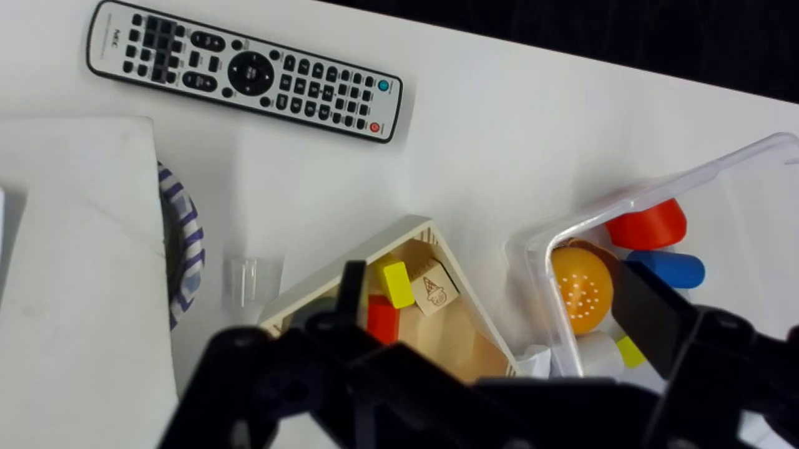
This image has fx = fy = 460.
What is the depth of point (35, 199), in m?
0.267
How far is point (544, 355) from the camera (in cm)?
35.2
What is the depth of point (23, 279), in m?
0.266
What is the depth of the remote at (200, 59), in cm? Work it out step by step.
Actual size ≈ 20.8 cm
Edges: (89, 33), (398, 107)
Size in the image = √((398 - 89)² + (107 - 33)²) = 318 px
Distance = focal length × actual size / size in the image = 460 × 20.8 / 318 = 30.1 cm
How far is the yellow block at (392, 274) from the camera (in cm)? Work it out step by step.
Actual size ≈ 3.8 cm
Edges: (384, 255), (405, 306)
Size in the image = √((405 - 384)² + (306 - 255)²) = 55 px
Distance = focal length × actual size / size in the image = 460 × 3.8 / 55 = 31.8 cm
